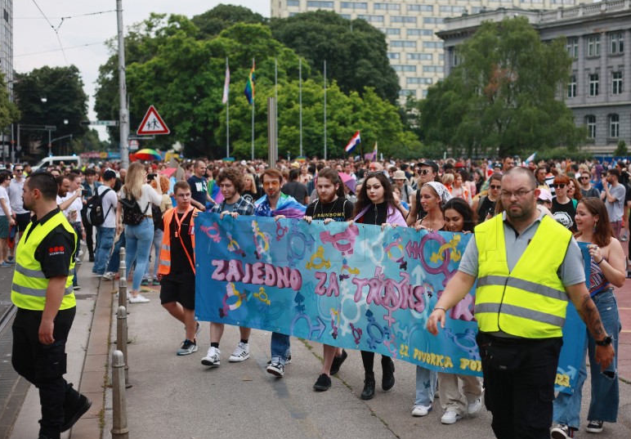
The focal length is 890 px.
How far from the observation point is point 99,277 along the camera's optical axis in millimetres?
14874

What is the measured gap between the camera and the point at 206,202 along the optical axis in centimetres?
1690

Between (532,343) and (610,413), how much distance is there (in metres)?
2.03

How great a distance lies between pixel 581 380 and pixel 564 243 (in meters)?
1.86

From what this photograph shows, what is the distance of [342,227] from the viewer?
7763 mm

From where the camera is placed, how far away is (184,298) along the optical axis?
899cm

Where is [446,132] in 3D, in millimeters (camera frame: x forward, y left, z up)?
(68675, -10094, 6730)

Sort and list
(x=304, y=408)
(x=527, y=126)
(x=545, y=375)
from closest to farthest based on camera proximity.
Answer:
(x=545, y=375) → (x=304, y=408) → (x=527, y=126)

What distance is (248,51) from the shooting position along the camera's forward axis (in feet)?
218

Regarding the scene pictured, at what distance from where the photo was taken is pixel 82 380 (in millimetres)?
8107

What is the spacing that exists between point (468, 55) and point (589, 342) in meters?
62.8

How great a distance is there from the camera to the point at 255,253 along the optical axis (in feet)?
28.1

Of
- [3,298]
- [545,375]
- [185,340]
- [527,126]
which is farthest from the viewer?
[527,126]

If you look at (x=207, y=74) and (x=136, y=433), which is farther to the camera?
(x=207, y=74)

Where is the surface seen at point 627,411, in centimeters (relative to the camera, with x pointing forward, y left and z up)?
(700, -244, -151)

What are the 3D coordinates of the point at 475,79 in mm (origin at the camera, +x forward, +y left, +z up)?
(67436, -12071, 10559)

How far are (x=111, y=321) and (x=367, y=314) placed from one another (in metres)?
4.44

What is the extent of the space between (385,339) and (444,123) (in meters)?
62.9

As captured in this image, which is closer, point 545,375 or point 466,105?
point 545,375

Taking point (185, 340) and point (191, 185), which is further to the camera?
point (191, 185)

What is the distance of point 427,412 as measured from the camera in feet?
23.1

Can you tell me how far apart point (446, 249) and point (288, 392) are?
1975 mm

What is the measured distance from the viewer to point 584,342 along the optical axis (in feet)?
20.5
